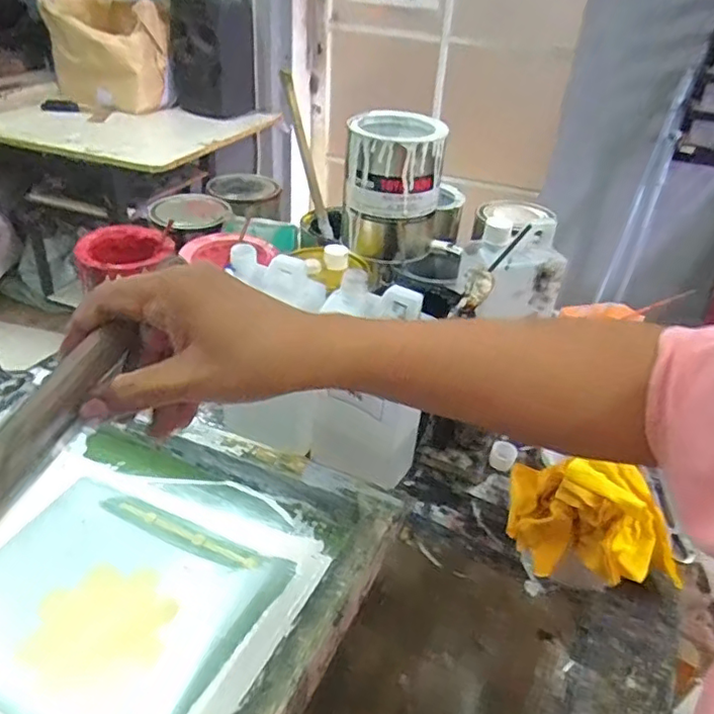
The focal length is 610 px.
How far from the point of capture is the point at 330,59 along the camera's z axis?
2.036 meters

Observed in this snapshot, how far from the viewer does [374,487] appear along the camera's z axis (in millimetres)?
531

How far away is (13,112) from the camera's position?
1.748m

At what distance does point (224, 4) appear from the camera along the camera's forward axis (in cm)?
170.0

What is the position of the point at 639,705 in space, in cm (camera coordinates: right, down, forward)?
(21.8, 26.9, 46.8)

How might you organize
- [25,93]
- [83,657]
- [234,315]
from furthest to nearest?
[25,93] → [83,657] → [234,315]

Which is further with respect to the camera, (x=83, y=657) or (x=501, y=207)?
(x=501, y=207)

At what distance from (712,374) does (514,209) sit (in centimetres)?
56.0

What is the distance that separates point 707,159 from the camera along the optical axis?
1.899 meters

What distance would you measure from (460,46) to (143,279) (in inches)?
77.78

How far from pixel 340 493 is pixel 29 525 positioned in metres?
0.280

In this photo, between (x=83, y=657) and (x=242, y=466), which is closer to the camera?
(x=83, y=657)

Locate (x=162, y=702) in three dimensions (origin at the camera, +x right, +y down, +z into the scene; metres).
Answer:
(-0.132, 0.234, 0.411)

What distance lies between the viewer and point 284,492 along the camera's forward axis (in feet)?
1.807

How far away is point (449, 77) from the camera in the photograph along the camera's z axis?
7.019ft

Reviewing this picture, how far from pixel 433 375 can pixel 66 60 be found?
1998mm

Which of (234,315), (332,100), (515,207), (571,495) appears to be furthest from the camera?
(332,100)

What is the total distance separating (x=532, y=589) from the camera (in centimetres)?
54.4

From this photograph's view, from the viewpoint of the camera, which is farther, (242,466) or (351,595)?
(242,466)

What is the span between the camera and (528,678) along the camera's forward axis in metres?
0.479

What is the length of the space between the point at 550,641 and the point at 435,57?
1964 mm

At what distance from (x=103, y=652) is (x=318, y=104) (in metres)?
2.050

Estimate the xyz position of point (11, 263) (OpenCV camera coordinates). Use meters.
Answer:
(-1.249, -0.338, 2.191)
